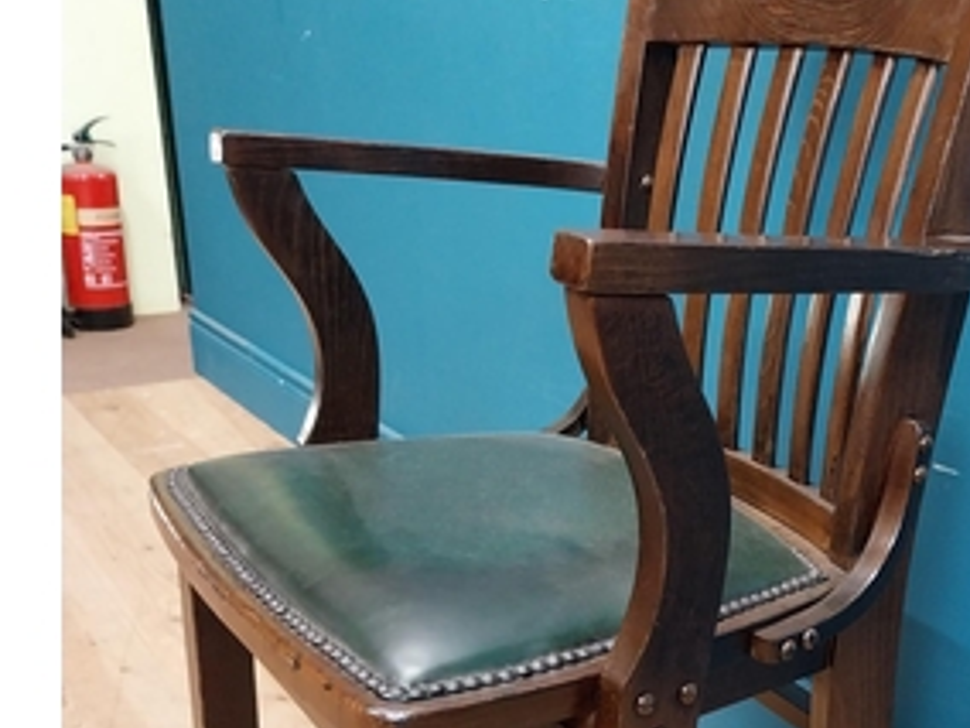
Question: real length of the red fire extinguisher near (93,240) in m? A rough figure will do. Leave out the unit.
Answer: 0.4

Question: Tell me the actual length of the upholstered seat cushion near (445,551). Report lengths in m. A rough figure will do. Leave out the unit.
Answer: 0.5

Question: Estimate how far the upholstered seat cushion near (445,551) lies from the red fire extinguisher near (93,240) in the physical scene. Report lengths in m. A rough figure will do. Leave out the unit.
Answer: 2.9

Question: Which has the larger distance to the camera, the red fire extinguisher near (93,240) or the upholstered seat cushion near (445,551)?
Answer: red fire extinguisher

